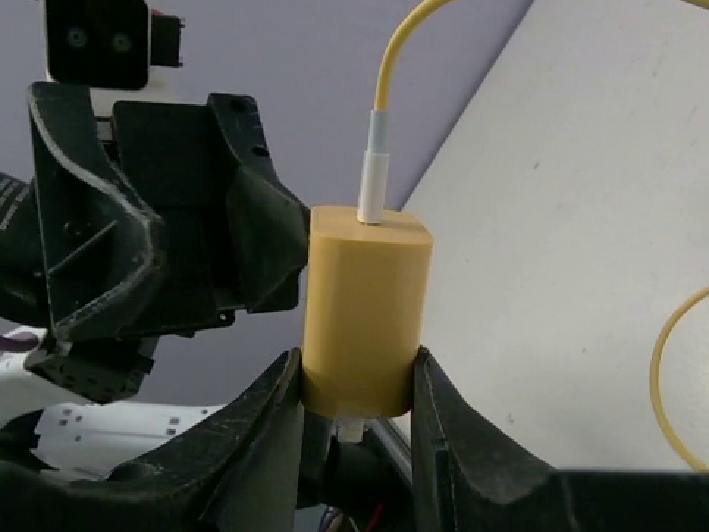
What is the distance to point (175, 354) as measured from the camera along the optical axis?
773 millimetres

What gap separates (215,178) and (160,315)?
0.218 feet

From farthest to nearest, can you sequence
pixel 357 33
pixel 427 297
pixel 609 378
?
pixel 357 33, pixel 427 297, pixel 609 378

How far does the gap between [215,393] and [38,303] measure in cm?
52.2

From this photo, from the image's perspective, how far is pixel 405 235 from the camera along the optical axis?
12.9cm

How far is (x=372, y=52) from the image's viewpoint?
763mm

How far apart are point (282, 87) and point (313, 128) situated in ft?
0.207

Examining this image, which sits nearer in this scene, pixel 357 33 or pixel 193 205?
pixel 193 205

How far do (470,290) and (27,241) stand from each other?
426 millimetres

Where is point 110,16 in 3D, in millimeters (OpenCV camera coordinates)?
(-106, -108, 258)

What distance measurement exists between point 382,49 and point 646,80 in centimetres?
34.5

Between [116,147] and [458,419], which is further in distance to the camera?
[116,147]

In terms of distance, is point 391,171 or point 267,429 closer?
point 267,429

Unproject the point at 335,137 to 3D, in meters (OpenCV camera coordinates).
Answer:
(-0.025, -0.169, 0.774)

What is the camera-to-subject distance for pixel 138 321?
0.731ft

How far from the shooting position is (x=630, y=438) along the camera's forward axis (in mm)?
379

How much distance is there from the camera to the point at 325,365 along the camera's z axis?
12.9 cm

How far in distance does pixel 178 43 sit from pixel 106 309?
150 mm

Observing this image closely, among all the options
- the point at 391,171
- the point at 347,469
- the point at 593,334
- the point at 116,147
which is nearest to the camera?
the point at 116,147

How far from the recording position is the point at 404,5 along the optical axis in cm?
76.1

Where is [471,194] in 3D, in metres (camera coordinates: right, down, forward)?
(0.142, -0.085, 0.696)

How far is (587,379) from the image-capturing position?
431 mm

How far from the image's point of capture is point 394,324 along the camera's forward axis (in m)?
0.127
